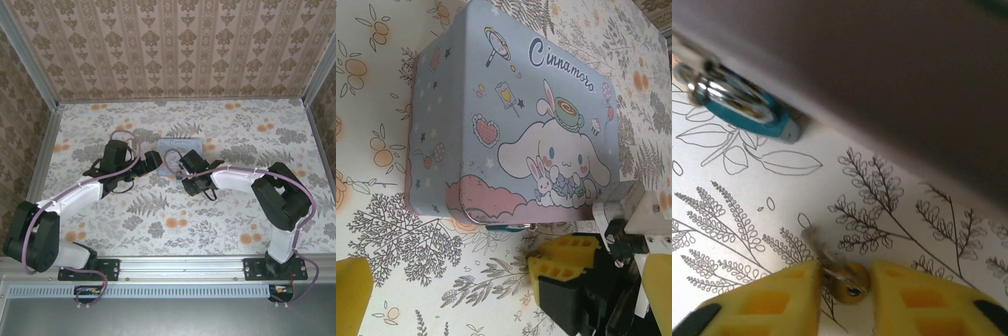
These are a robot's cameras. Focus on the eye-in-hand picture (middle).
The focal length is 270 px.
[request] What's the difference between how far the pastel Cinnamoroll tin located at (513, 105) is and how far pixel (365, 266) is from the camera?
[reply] Along the viewing axis, the pastel Cinnamoroll tin located at (513, 105) lies beyond pixel (365, 266) by 74 mm.
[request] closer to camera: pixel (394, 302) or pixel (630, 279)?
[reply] Of pixel (630, 279) and pixel (394, 302), the one nearer the lens is pixel (394, 302).
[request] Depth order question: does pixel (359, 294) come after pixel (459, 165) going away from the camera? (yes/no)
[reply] no
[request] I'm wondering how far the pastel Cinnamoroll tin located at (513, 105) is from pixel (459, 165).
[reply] The distance of pixel (459, 165) from the pastel Cinnamoroll tin located at (513, 105) is about 54 mm.
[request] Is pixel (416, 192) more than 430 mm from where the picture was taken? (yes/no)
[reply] no
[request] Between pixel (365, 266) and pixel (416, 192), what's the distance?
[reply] The straight-line distance between pixel (365, 266) and pixel (416, 192) is 85 mm.
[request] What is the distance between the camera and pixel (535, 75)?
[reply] Looking through the camera, pixel (535, 75) is about 181 mm away.
